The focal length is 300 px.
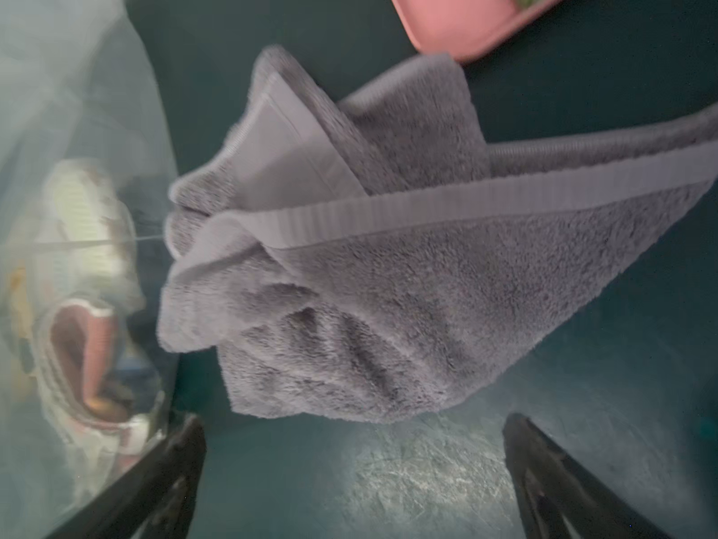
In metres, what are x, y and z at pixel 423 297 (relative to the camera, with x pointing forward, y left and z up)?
(0.157, -0.033, -0.013)

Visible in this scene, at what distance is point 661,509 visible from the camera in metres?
0.157

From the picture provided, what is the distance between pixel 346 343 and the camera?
6.44 inches

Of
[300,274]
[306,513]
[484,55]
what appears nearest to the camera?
[300,274]

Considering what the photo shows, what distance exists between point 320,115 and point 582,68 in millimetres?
144

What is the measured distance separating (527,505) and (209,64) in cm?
37.1

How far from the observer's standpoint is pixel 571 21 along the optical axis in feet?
0.555

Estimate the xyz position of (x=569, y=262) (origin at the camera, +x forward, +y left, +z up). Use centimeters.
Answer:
(15.3, -10.2, 0.3)

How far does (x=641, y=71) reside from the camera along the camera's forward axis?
0.158 m

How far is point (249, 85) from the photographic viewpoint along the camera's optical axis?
26.3 cm

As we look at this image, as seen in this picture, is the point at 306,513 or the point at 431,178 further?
the point at 306,513

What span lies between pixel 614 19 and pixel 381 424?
0.838ft

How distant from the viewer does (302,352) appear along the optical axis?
164 millimetres

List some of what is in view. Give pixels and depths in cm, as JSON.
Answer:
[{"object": "ribbed hem", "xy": [469, 196], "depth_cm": 14.9}]

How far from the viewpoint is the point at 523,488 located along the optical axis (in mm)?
91

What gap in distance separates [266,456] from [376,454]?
0.103 m

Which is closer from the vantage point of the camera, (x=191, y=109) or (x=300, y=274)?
(x=300, y=274)

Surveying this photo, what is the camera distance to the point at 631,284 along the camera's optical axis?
15.9cm
